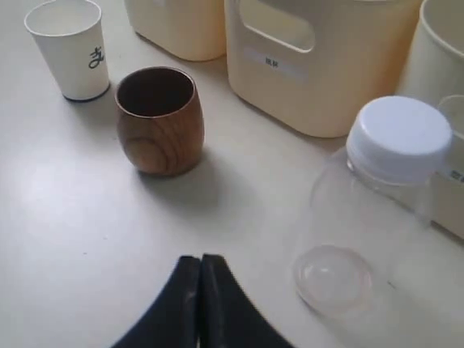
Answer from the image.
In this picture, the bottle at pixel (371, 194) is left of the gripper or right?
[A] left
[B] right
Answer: [B] right
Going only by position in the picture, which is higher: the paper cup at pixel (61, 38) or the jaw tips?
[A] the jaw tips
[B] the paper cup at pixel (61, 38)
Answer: [B] the paper cup at pixel (61, 38)
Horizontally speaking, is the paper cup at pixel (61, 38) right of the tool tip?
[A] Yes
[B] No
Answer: [B] No
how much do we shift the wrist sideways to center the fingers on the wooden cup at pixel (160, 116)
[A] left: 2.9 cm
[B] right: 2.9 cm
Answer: [A] left: 2.9 cm
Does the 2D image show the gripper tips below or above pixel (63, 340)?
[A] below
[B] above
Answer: [B] above
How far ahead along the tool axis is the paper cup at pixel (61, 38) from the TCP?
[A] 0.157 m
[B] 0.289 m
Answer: [B] 0.289 m
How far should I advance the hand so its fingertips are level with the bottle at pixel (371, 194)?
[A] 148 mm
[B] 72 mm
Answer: [B] 72 mm
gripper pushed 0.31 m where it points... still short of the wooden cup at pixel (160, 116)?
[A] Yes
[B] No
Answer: [B] No
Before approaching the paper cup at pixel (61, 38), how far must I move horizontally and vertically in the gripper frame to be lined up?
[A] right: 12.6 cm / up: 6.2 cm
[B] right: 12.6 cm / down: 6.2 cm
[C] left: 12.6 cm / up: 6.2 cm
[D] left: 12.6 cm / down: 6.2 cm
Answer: [C] left: 12.6 cm / up: 6.2 cm
